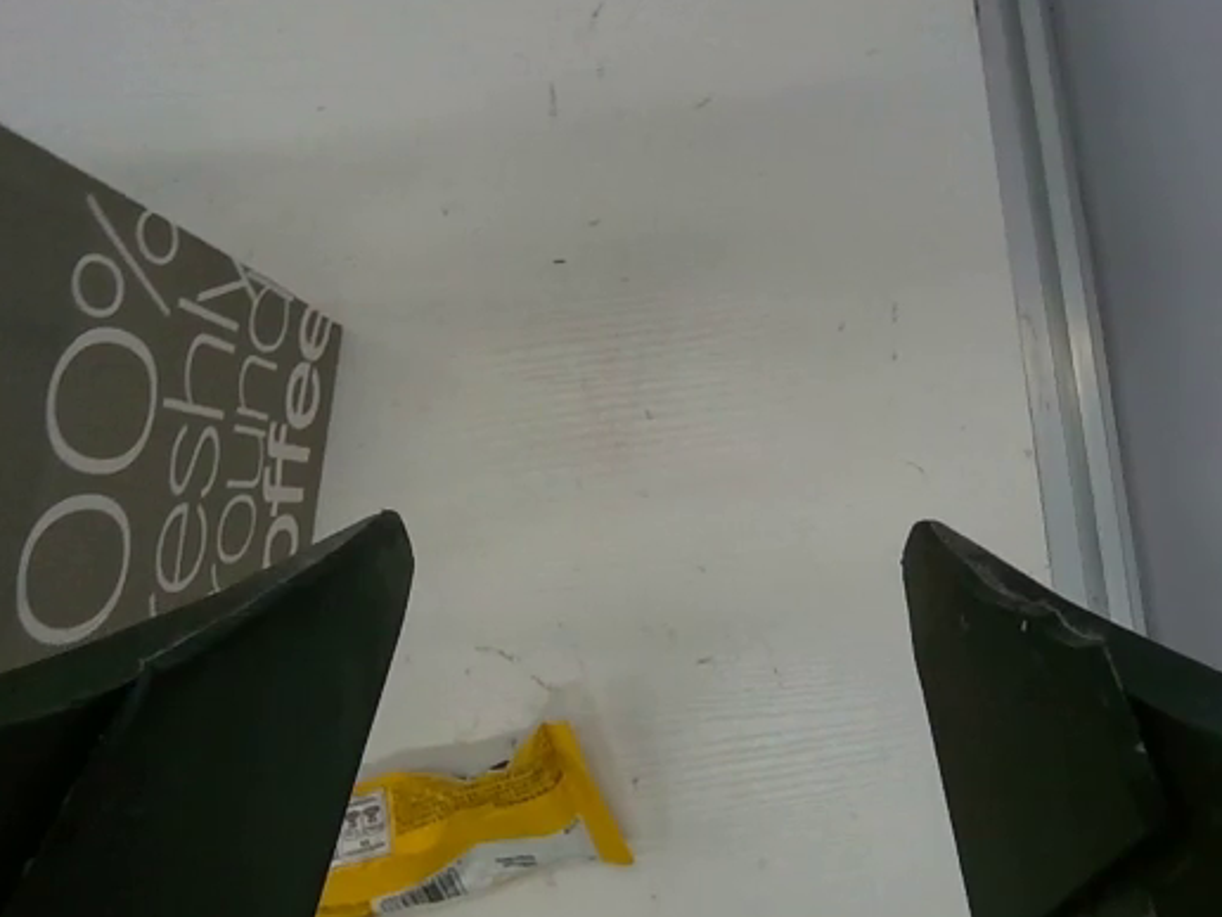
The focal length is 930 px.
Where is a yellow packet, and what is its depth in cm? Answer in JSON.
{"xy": [427, 837], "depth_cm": 34.2}
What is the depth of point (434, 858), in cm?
34.3
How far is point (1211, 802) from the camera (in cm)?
6.3
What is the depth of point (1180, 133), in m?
0.353
